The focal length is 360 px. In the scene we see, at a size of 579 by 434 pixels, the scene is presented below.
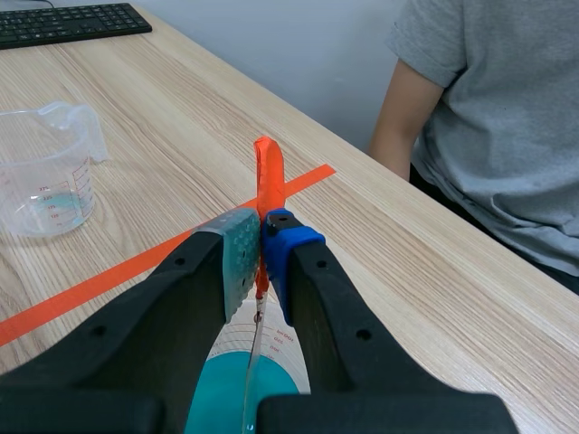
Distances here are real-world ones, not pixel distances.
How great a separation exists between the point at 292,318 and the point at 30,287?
0.28 meters

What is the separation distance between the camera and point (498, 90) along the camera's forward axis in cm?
55.3

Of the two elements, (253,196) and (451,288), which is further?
(253,196)

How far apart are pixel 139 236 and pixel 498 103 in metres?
0.56

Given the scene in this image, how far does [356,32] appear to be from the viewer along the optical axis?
0.81 m

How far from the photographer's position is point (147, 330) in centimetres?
6.8

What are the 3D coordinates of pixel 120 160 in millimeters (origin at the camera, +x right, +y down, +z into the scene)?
(-202, -63, 409)

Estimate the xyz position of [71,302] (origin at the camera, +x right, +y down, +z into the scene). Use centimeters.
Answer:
(-17.8, 7.0, 28.0)

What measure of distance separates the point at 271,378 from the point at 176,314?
0.531 ft

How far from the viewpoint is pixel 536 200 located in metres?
0.56

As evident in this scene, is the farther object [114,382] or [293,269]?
[293,269]

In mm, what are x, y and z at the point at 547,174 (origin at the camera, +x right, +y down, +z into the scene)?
(397, -63, 548)

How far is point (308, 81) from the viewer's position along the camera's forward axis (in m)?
0.90

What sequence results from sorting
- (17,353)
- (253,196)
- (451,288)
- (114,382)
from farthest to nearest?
(253,196) → (451,288) → (17,353) → (114,382)

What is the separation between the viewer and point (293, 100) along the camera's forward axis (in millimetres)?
934

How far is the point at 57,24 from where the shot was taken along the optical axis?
0.61 meters

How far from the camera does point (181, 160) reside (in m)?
0.42

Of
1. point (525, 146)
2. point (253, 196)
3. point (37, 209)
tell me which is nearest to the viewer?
point (37, 209)

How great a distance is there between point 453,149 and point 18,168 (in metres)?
0.63

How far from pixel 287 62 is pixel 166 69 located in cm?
36.8

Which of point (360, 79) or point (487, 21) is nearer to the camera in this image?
point (487, 21)

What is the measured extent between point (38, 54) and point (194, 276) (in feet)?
2.20

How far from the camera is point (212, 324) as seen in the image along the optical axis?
0.325 feet
